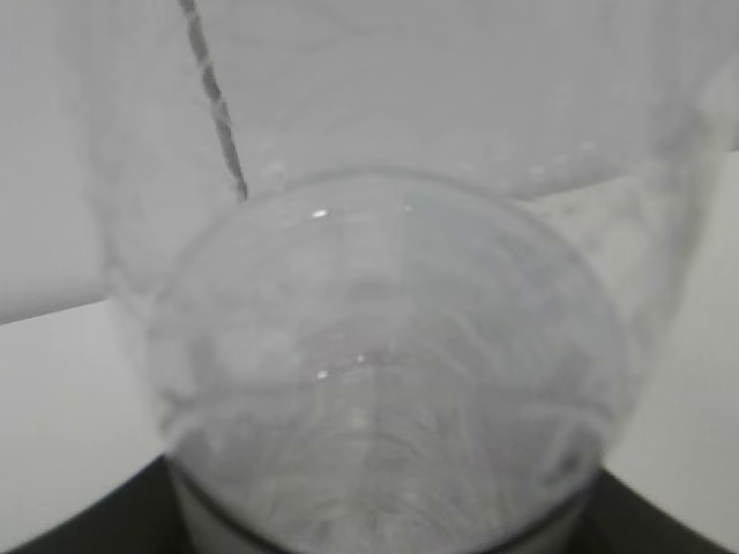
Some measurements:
range to point x=156, y=180: 35.1 cm
point x=724, y=347 camera range: 27.4 cm
point x=587, y=59 distance from lens: 37.3 cm
point x=39, y=405 z-depth: 30.8 cm
point x=738, y=308 distance from viewpoint: 29.5 cm
depth reading for point x=523, y=70: 36.5 cm
point x=116, y=20 z distance from camera: 30.7 cm
